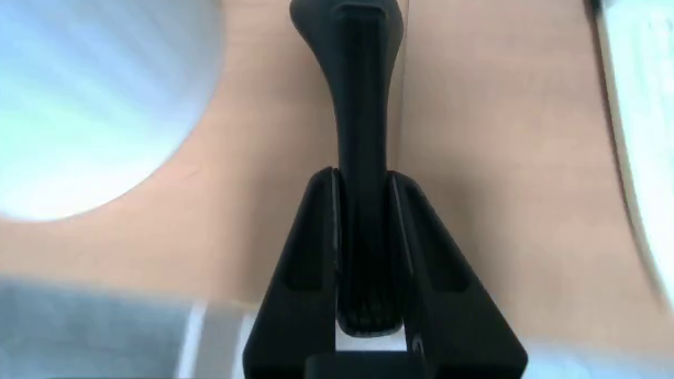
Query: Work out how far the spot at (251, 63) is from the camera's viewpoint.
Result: About 23.2 centimeters.
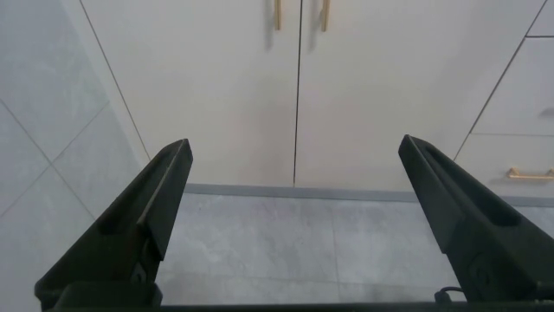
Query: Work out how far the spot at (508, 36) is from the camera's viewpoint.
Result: About 52.0 centimeters.
